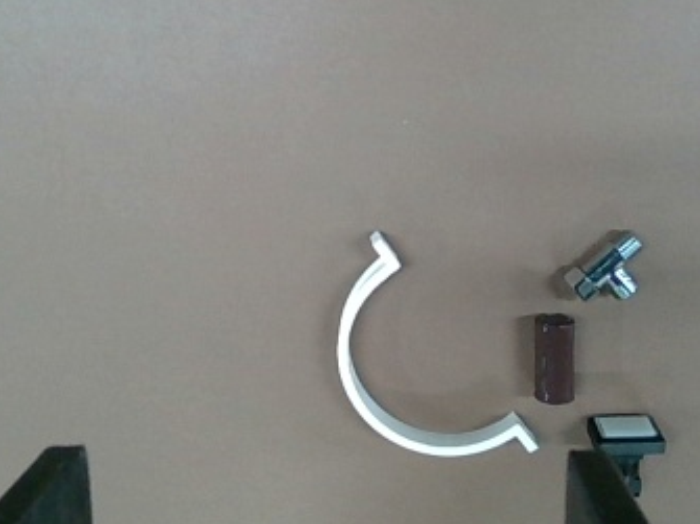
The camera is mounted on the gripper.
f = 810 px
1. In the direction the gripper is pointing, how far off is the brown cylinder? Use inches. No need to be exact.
16
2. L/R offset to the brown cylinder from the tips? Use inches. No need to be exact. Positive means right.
5
